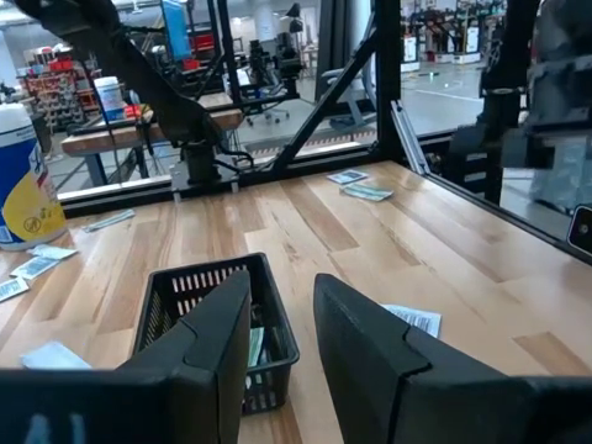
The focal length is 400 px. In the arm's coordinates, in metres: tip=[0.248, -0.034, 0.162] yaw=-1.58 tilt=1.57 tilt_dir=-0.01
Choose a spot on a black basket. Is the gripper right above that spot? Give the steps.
Black basket: pixel (180, 285)
Spot straight below the gripper: below the picture
Error right in the picture ≈ -0.099 m
Error up in the picture ≈ 0.245 m
Picture right, in the arm's axes = (cos(yaw), sin(yaw)) = (cos(-1.58), sin(-1.58)) = (-0.009, -1.000)
Picture up, in the arm's axes = (-sin(yaw), cos(yaw)) = (1.000, -0.009)
Move = error right × picture right + error up × picture up = -0.099 × (-0.009, -1.000) + 0.245 × (1.000, -0.009) = (0.246, 0.097) m
Target = tip + move = (0.248, -0.034) + (0.246, 0.097) = (0.494, 0.063) m
Distance to move = √(0.246² + 0.097²) = 0.264 m
Lined up (within 0.02 m)? 0.264 ≥ 0.02, so no
